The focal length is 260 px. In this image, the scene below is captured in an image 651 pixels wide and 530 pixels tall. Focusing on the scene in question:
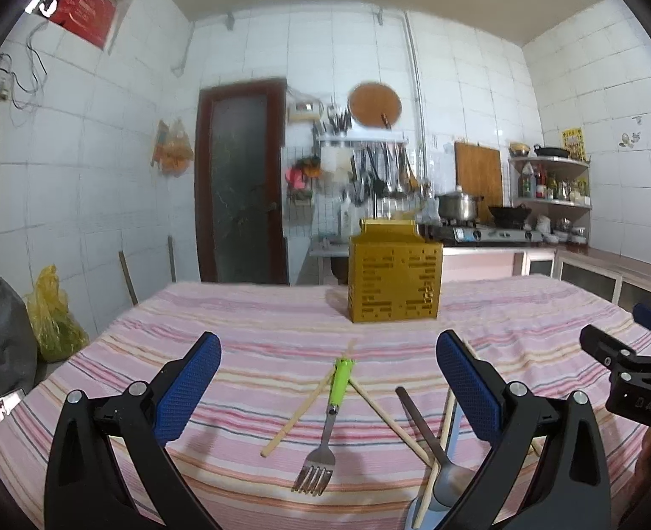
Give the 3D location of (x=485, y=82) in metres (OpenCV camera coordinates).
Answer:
(1.334, -1.517, 1.475)

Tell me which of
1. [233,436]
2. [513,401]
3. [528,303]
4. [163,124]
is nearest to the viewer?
[513,401]

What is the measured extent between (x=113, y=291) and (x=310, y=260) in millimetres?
1250

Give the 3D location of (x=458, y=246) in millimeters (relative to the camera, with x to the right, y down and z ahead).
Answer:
(664, -93, 1188)

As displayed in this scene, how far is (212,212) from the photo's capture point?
66.05 inches

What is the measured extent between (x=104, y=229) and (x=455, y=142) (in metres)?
2.286

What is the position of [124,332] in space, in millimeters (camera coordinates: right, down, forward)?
(-323, 109, 320)

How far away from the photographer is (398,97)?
1.505m

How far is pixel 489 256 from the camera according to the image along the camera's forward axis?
1216mm

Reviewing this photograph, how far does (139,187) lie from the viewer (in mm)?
1279

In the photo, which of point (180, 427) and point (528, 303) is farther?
point (528, 303)

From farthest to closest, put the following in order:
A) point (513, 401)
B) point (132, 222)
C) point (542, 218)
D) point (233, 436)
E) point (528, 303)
point (542, 218) > point (132, 222) > point (528, 303) > point (233, 436) > point (513, 401)

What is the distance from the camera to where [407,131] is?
1571 millimetres

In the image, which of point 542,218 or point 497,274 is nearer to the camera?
point 497,274

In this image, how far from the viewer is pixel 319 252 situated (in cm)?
115.0

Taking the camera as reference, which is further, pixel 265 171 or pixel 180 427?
pixel 265 171

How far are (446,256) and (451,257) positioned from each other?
0.033 m

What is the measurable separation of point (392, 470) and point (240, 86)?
2.059 meters

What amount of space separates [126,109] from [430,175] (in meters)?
2.012

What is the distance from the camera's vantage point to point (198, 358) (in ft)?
0.280

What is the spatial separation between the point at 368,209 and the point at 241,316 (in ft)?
4.372

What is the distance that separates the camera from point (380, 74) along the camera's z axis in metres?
1.481

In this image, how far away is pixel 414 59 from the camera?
1.431 meters
